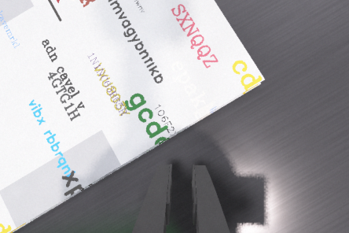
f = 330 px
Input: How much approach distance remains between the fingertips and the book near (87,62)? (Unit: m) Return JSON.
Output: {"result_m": 0.032}
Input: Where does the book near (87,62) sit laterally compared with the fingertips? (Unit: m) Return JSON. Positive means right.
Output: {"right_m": -0.057}
